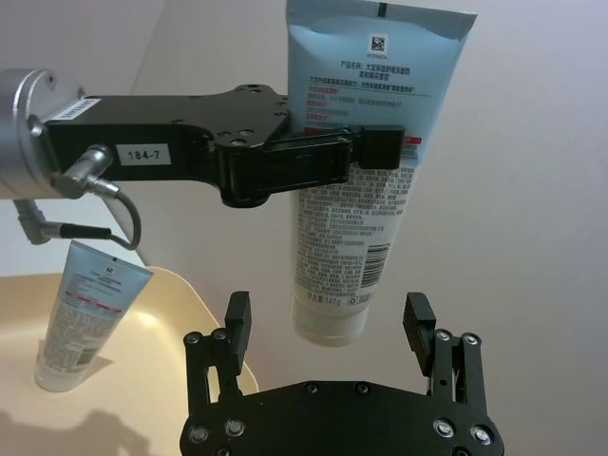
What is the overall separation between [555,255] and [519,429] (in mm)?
153

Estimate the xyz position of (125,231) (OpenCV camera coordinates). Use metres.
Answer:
(-0.325, 0.006, 0.672)

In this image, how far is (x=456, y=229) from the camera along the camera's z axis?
0.35 metres

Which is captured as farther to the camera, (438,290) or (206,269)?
(206,269)

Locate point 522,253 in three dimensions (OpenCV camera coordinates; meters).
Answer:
(0.186, 0.022, 0.318)

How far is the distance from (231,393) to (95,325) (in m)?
0.30

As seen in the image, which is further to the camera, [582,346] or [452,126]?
[452,126]

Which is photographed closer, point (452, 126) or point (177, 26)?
point (452, 126)

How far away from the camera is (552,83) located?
0.31 m

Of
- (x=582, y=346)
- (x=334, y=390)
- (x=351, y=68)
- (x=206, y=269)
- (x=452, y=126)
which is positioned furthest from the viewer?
(x=206, y=269)

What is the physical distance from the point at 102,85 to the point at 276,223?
0.45 meters

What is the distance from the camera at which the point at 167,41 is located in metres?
0.63

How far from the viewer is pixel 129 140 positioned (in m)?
0.15

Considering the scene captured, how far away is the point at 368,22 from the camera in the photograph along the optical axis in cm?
13.1

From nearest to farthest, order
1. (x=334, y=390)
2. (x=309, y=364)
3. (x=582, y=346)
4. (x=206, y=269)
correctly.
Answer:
1. (x=334, y=390)
2. (x=582, y=346)
3. (x=309, y=364)
4. (x=206, y=269)

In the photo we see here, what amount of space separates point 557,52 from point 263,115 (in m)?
0.28

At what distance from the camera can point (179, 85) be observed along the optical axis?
1.995 feet

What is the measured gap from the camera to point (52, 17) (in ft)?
1.81

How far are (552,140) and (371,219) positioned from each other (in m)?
0.23

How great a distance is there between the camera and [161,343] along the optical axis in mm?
517

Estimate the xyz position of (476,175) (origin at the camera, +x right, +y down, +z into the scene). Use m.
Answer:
(0.156, -0.048, 0.339)

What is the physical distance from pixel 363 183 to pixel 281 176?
40 mm

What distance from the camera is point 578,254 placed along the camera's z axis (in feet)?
0.97
